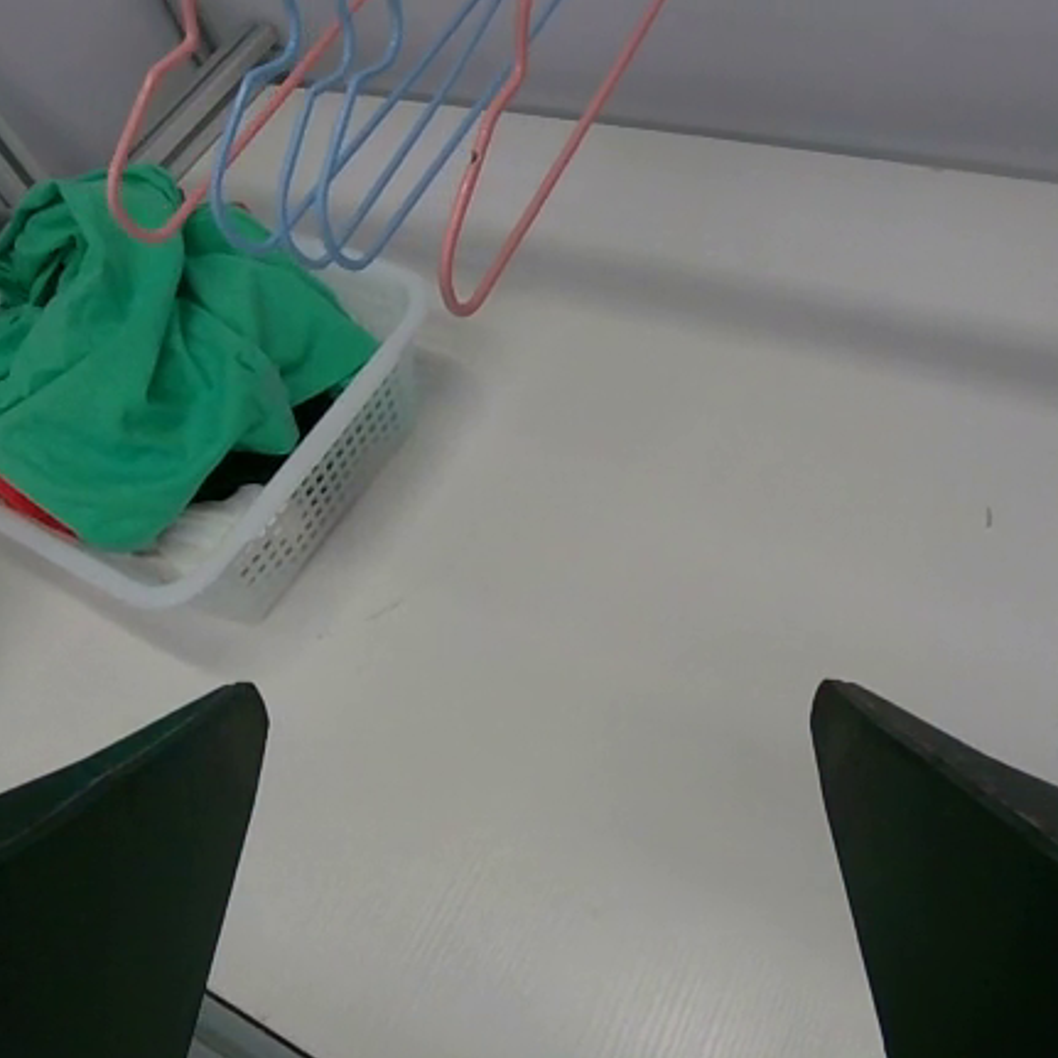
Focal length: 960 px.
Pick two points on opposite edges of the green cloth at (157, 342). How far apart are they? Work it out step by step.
Real span ≈ 20.0 cm
Endpoints: (55, 517), (220, 235)
Apparent span = √((220 − 55)² + (517 − 235)²) = 327 px
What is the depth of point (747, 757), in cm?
50.3
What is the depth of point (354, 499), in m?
0.646
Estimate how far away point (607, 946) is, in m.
0.470
